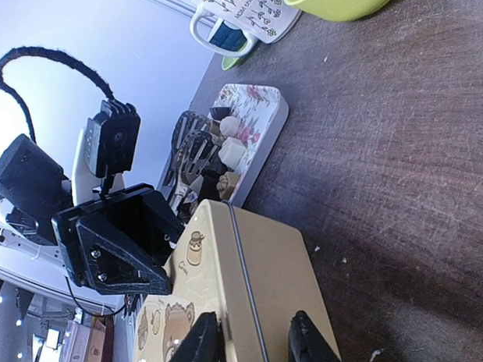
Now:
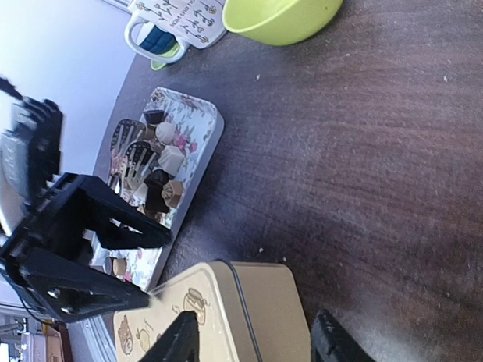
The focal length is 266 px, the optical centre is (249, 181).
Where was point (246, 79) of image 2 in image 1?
[313, 64]
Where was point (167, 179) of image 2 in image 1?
[225, 170]
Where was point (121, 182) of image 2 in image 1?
[178, 174]
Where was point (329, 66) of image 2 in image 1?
[401, 35]
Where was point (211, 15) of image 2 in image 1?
[277, 6]
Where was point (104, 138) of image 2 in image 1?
hidden
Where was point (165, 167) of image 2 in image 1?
[224, 159]
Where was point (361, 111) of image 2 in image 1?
[441, 75]
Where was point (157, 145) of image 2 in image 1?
[219, 138]
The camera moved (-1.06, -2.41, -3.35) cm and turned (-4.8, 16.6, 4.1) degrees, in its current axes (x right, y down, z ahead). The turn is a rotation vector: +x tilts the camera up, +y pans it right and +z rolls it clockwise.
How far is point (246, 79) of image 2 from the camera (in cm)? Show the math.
Same point in image 1: (313, 64)
Lens distortion: too large to triangulate
Depth by eye ≈ 24.1 cm
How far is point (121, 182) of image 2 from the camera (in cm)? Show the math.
Same point in image 1: (178, 174)
Lens distortion: too large to triangulate
Depth by eye ≈ 30.5 cm
